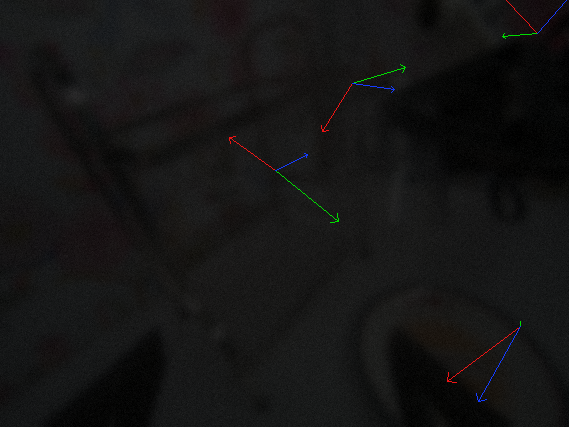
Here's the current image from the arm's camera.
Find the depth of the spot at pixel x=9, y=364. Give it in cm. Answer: 42.0 cm
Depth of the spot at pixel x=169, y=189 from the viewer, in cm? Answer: 55.7 cm
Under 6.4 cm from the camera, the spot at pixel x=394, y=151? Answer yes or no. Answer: no
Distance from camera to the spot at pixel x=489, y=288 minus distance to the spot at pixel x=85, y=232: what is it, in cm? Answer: -6.7 cm
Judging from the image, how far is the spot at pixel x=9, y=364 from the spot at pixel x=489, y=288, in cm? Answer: 83.3 cm
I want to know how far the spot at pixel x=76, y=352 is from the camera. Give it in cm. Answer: 47.7 cm
